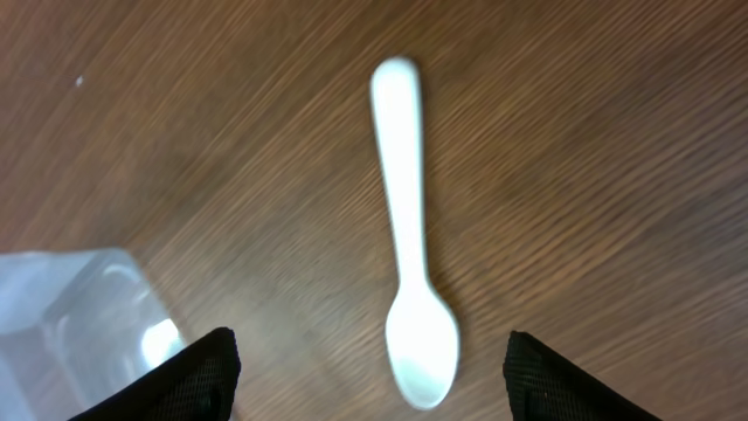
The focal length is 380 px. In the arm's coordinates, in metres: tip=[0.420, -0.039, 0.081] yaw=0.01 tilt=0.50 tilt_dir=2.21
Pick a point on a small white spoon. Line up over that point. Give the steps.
Small white spoon: pixel (422, 333)
Where the gripper would land: (428, 278)
Gap right in the picture ≈ -0.002 m
Gap up in the picture ≈ -0.027 m
Picture right, in the arm's axes = (cos(yaw), sin(yaw)) = (cos(0.01), sin(0.01)) = (1.000, 0.010)
Picture up, in the arm's axes = (-sin(yaw), cos(yaw)) = (-0.010, 1.000)
Move = gap right · picture right + gap up · picture up = -0.002 · (1.000, 0.010) + (-0.027) · (-0.010, 1.000) = (-0.002, -0.027) m
Goal = tip + move = (0.420, -0.039) + (-0.002, -0.027) = (0.418, -0.066) m
Distance to move = √((-0.002)² + (-0.027)²) = 0.027 m
Lined up before the move (within 0.02 m)? 0.027 ≥ 0.02, so no
